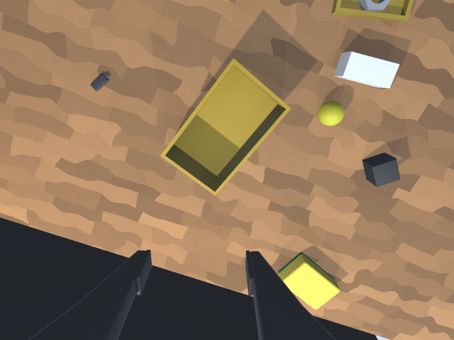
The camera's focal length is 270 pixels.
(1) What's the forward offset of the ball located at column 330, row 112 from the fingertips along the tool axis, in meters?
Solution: 0.331
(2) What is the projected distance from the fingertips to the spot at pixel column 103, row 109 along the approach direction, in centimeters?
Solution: 37.5
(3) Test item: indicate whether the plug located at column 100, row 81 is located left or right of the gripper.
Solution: left
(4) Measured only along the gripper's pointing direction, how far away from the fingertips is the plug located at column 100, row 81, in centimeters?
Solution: 36.9
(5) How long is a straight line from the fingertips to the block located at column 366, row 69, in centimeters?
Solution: 40.3
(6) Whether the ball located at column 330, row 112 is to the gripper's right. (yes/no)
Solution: yes
